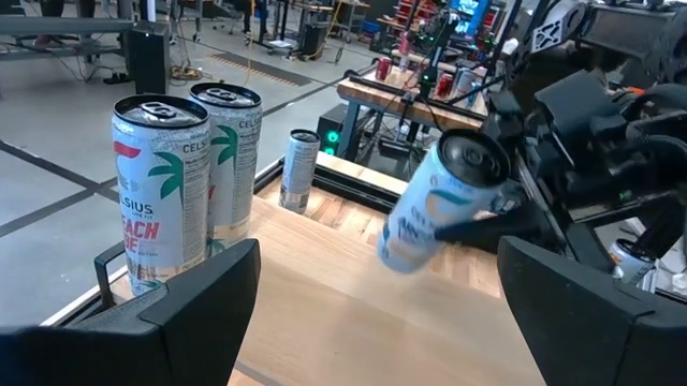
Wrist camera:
Input: Is the breadth of the Arctic can at <462, 175> smaller than 12 centimetres? Return JSON.
Output: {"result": true}
Input: Taking depth into account, what's the distance between the glossy metal can at <633, 258> and the Arctic can at <462, 175>? In cm, please. Return JSON.
Output: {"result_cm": 45.6}
Input: Before I go further, how long is the Arctic can at <462, 175>? In cm, please. Return JSON.
Output: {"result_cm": 14.1}
